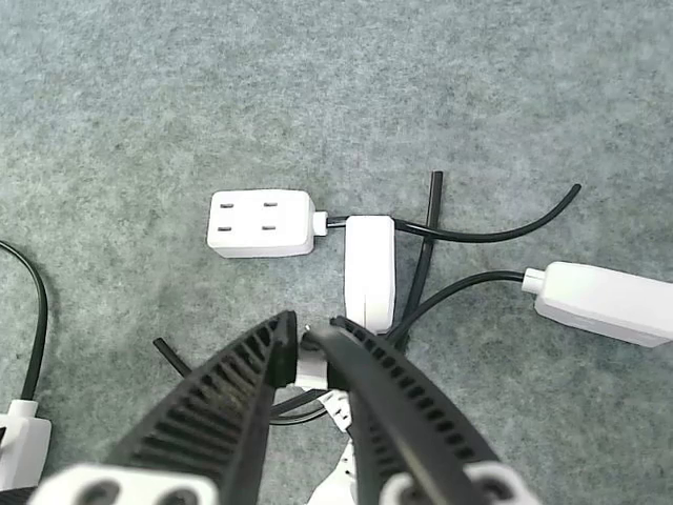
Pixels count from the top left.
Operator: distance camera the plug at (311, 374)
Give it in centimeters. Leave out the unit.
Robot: 12.1
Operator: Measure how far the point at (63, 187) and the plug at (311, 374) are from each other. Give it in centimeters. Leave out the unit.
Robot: 22.6
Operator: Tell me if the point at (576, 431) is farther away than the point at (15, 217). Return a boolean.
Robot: false
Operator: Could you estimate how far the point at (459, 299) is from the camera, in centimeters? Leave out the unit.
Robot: 21.8
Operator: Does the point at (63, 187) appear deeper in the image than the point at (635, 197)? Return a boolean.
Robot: true
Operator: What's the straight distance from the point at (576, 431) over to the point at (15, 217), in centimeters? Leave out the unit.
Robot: 30.8
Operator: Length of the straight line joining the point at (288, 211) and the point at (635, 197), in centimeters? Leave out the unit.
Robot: 16.2
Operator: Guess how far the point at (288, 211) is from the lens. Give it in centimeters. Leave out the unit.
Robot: 22.4
